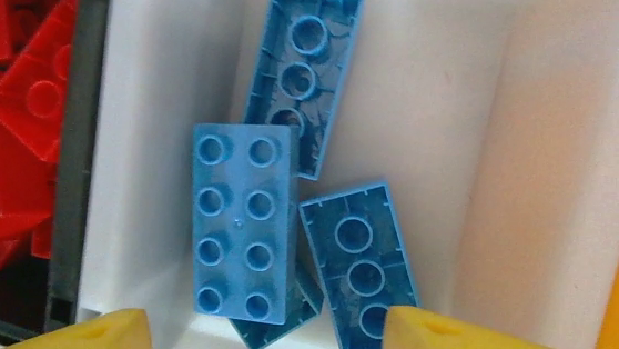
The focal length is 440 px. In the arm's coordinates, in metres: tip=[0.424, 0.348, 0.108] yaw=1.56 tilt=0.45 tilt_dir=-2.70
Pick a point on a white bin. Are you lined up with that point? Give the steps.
White bin: at (430, 65)
Going straight down, the gripper lands at: (294, 270)
Error right in the picture ~ 0.045 m
Error up in the picture ~ 0.068 m
Picture right, in the arm's axes = (cos(yaw), sin(yaw)) = (cos(1.56), sin(1.56)) = (0.011, 1.000)
Picture up, in the arm's axes = (-sin(yaw), cos(yaw)) = (-1.000, 0.011)
Move = error right * picture right + error up * picture up = 0.045 * (0.011, 1.000) + 0.068 * (-1.000, 0.011) = (-0.068, 0.046) m
New position = tip + move = (0.424, 0.348) + (-0.068, 0.046) = (0.356, 0.394) m
Distance to move = sqrt((-0.068)**2 + 0.046**2) = 0.082 m
Lined up (within 0.02 m)? 0.082 >= 0.02, so no
